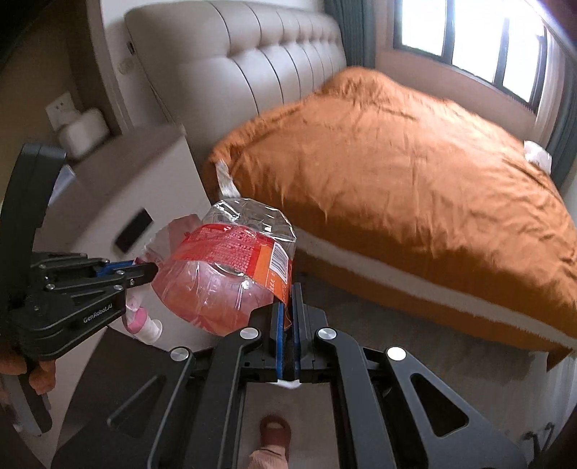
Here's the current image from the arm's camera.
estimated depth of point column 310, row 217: 0.569 m.
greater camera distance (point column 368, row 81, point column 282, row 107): Point column 368, row 81.
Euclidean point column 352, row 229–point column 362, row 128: 0.503 m.
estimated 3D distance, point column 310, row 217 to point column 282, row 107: 0.563 m.
